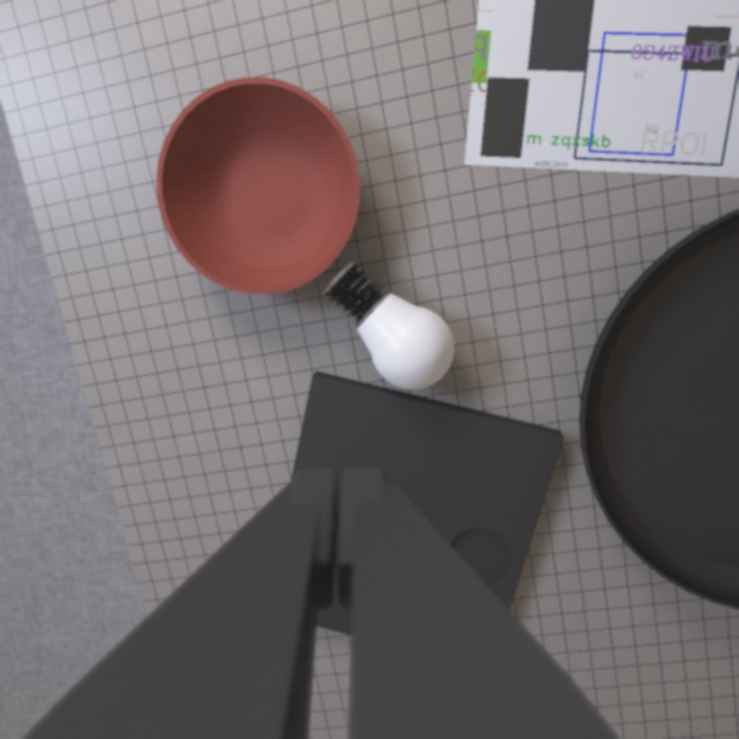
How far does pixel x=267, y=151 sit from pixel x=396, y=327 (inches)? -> 4.7 inches
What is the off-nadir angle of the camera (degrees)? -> 13 deg
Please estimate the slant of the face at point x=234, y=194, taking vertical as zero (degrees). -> 90 deg
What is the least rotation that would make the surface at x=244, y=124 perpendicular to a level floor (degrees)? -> 48 deg
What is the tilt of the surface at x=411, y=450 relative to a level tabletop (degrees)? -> 0 deg
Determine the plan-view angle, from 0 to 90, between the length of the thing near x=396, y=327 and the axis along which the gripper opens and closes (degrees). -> 44 deg
